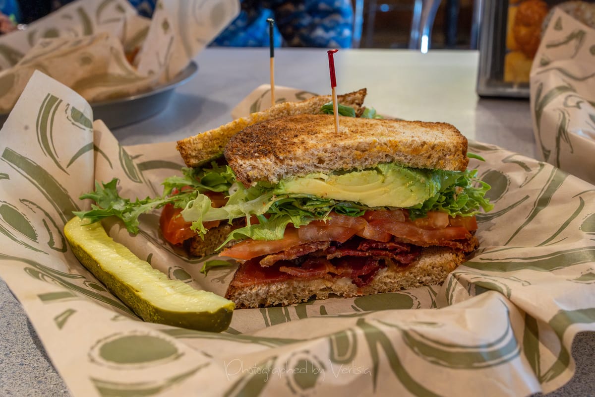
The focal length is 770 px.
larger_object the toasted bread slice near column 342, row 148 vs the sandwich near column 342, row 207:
the sandwich
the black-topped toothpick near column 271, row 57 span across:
0.002 meters
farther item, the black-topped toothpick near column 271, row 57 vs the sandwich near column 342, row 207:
the black-topped toothpick
